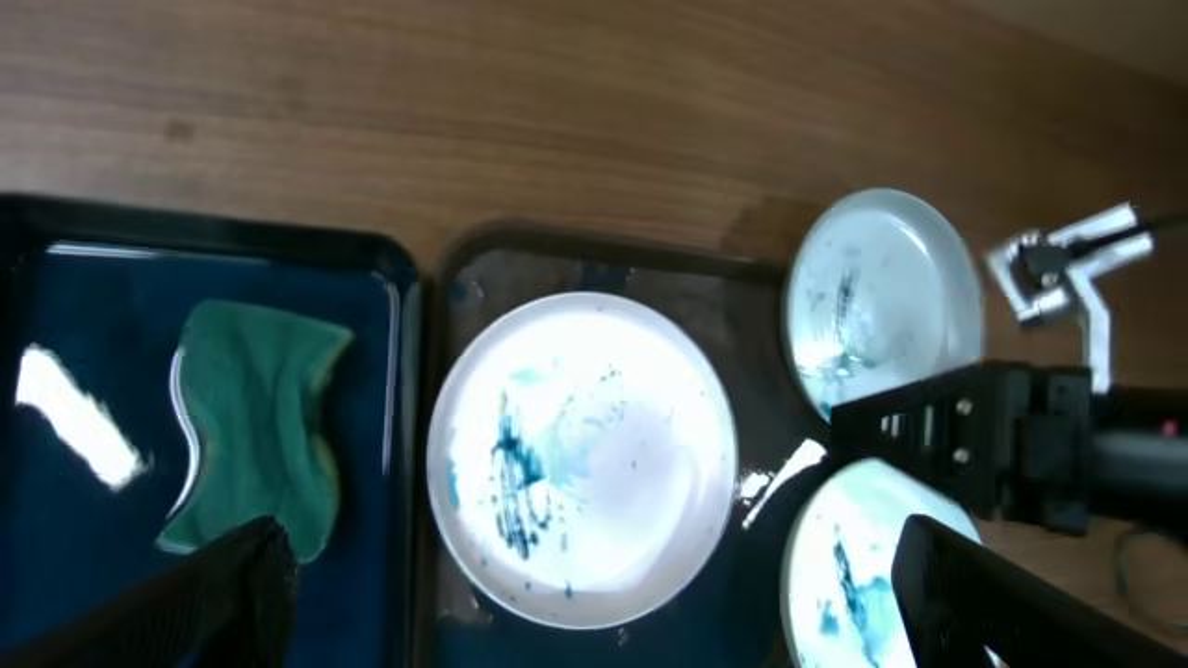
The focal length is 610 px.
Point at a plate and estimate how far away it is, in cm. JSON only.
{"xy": [583, 462], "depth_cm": 35.4}
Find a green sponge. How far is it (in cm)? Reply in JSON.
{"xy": [257, 355], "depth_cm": 27.2}
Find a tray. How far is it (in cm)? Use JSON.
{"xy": [516, 262], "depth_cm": 36.0}
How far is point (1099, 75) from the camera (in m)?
0.667
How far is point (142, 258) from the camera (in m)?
0.287
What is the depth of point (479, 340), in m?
0.323
